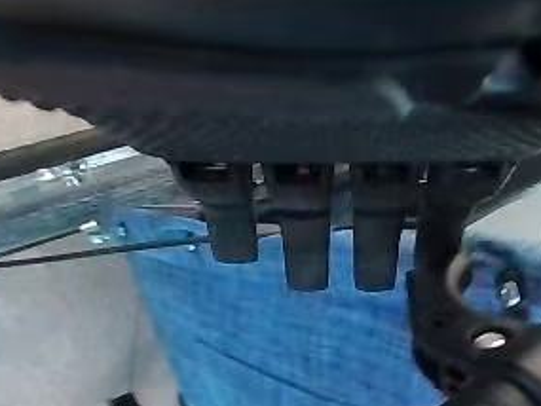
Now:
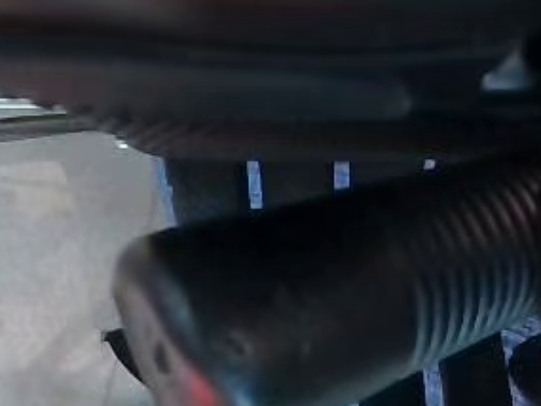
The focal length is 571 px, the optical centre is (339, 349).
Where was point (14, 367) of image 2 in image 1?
out of view
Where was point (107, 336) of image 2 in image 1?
[114, 404]
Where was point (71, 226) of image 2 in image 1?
[67, 307]
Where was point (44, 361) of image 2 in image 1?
out of view
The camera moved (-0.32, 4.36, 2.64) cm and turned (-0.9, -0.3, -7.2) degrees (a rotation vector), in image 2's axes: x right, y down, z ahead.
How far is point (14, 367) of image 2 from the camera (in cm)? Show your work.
Match in image 1: out of view, so can't triangulate
Depth by eye ≈ 72.7 cm
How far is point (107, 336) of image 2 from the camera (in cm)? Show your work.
Match in image 1: (114, 404)
Lens distortion: small
With the camera's turn undone = (114, 404) rotated by (0.9, 0.3, 7.2) degrees = (113, 367)
Shift in y = 367 - 336 = 31 px
Pixels from centre = 367 - 349 = 18 px
Depth = (focal length · move down - pixels from centre · move ahead) / shift = (571 · 4.36 - 18 · 2.64) / 31 = (2489.56 - 47.52) / 31 = 2442.04 / 31 = 78.8 cm
